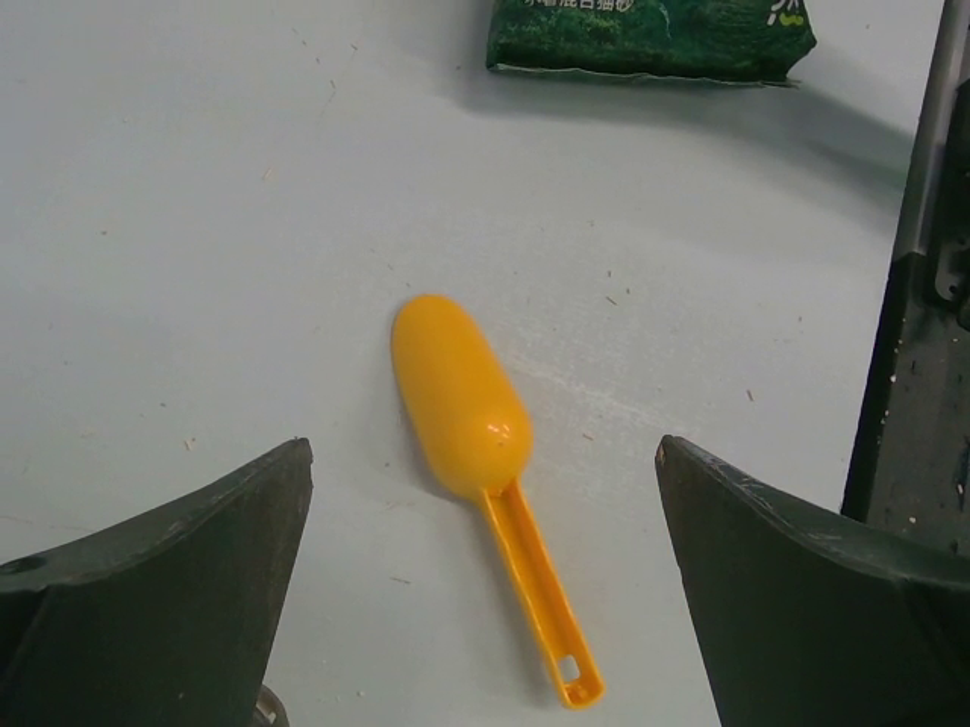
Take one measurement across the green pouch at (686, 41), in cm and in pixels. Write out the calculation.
True span ≈ 20.5 cm
Endpoints: (488, 41), (816, 41)
Span in the image = 816 - 488 = 328 px
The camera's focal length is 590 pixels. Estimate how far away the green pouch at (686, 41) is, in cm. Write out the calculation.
Depth = focal length * true span / span in the image = 590 * 20.5 / 328 = 36.9 cm
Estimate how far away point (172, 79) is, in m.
0.359
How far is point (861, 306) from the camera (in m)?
0.402
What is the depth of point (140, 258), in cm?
33.1
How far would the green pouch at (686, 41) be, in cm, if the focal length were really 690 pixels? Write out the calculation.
Depth = focal length * true span / span in the image = 690 * 20.5 / 328 = 43.1 cm
